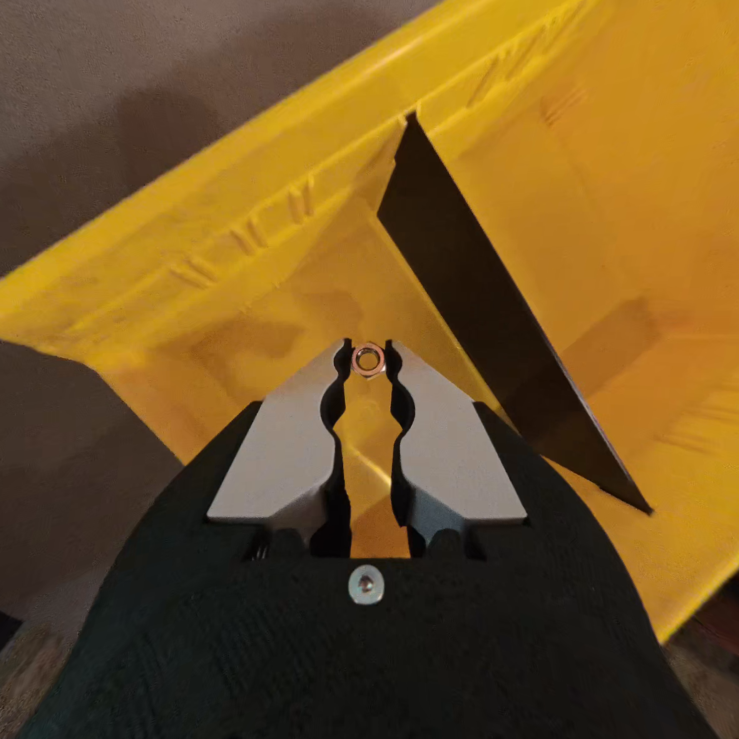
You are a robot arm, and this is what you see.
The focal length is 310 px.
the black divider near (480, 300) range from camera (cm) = 14.7
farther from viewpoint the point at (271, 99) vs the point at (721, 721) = point at (721, 721)
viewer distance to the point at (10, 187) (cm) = 15.4
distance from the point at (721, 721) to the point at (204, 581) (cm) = 230.3
